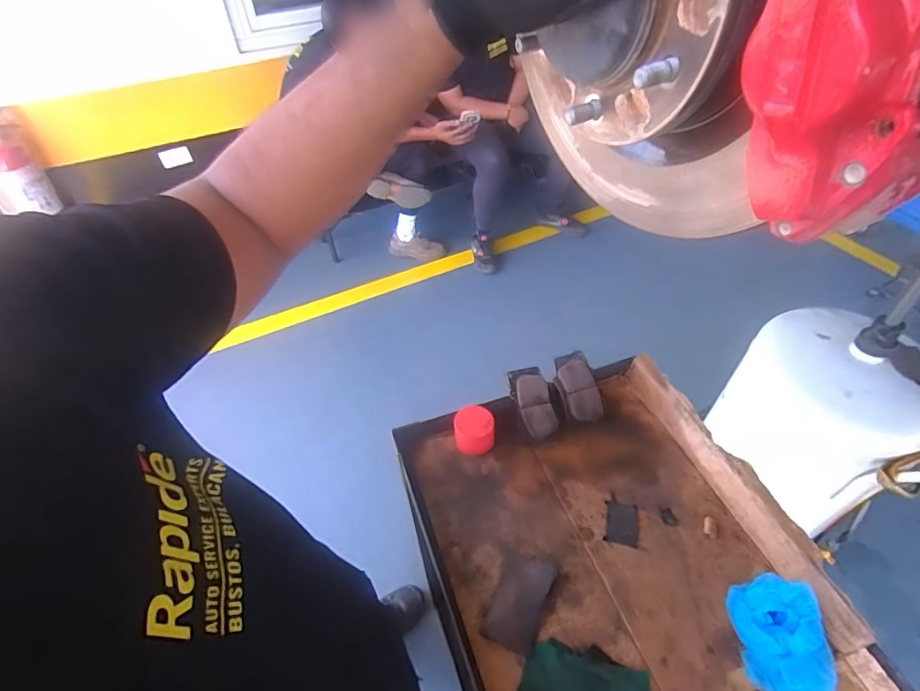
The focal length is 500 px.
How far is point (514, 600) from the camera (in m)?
0.64
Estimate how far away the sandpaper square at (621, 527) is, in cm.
72.0
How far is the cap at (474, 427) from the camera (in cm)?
81.8
